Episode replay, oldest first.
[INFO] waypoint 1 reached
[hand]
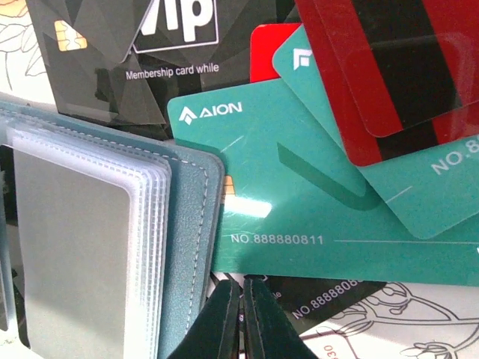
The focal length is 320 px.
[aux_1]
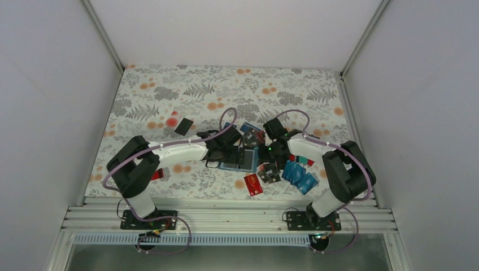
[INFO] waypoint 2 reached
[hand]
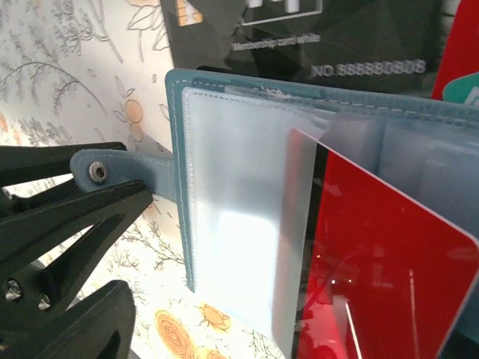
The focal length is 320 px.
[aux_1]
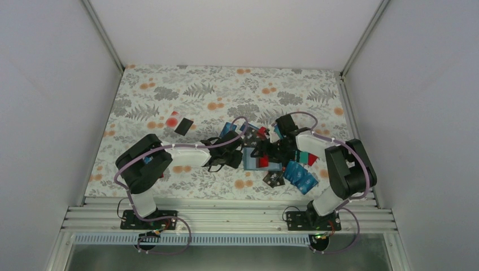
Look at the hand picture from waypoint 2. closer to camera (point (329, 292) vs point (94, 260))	point (329, 292)
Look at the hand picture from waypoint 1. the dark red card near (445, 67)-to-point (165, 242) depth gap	3.0 centimeters
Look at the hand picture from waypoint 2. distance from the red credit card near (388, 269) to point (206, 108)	6.6 centimeters
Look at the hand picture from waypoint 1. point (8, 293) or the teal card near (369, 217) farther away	point (8, 293)
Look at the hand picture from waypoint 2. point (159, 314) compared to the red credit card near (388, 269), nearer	the red credit card near (388, 269)
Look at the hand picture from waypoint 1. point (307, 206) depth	8.3 centimeters
